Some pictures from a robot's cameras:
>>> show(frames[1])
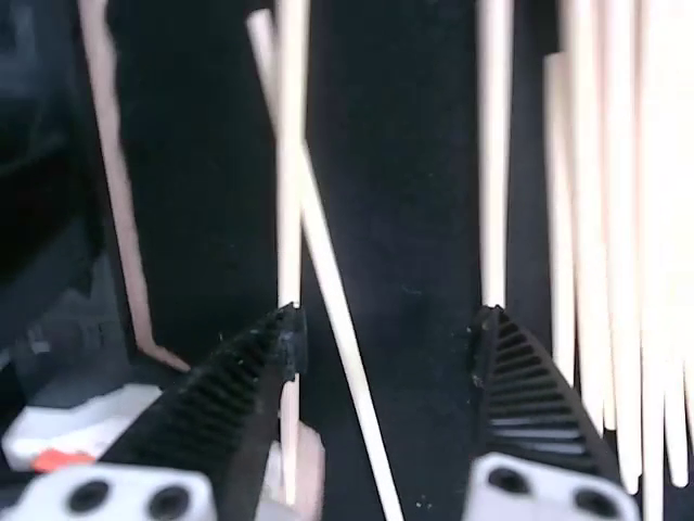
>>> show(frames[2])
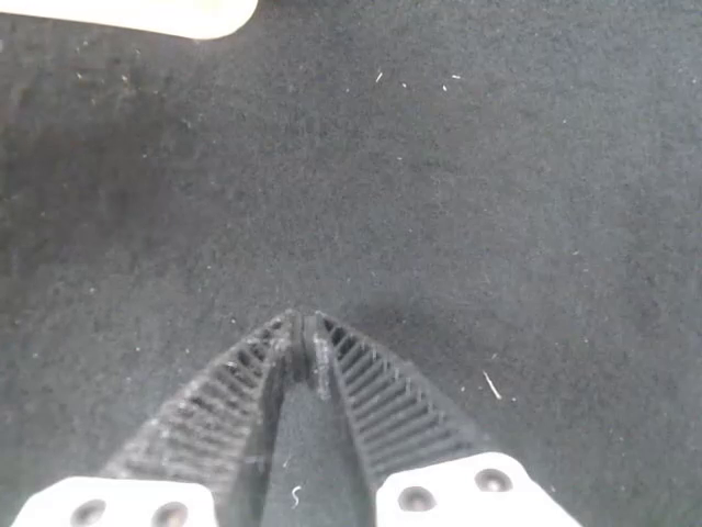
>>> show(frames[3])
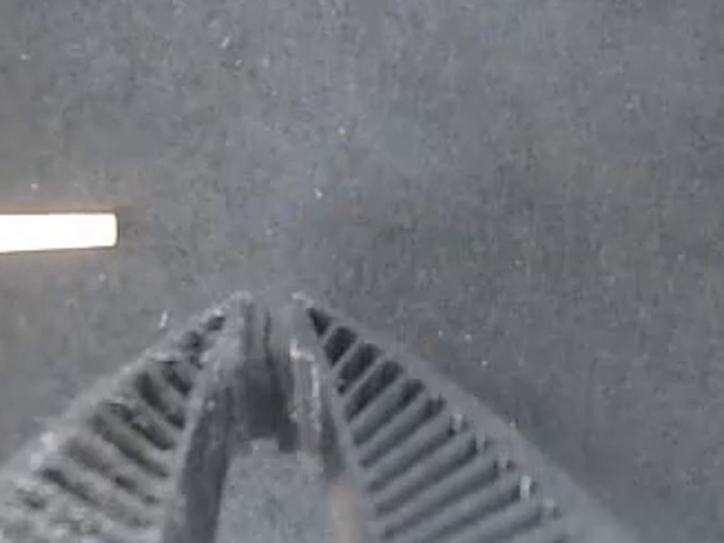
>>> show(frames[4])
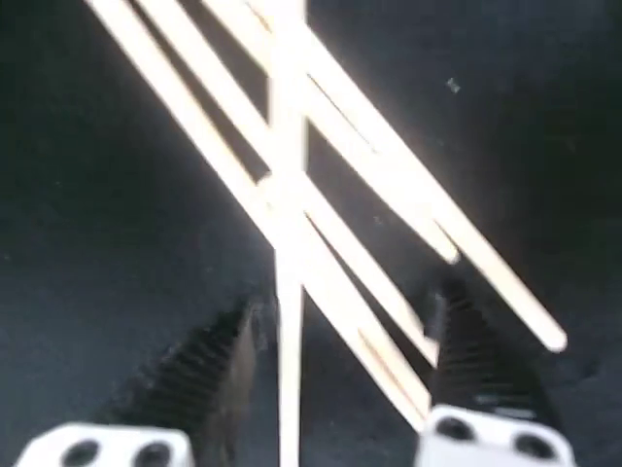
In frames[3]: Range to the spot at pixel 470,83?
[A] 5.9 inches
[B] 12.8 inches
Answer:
A
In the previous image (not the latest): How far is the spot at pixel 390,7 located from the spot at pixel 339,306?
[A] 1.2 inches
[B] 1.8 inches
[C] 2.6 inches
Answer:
B
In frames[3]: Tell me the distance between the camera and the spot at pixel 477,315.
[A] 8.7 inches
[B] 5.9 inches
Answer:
B
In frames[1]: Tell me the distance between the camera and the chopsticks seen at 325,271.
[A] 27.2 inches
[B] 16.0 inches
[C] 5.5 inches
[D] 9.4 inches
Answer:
C
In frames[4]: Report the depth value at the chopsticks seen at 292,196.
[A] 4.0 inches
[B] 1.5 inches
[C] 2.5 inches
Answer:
A
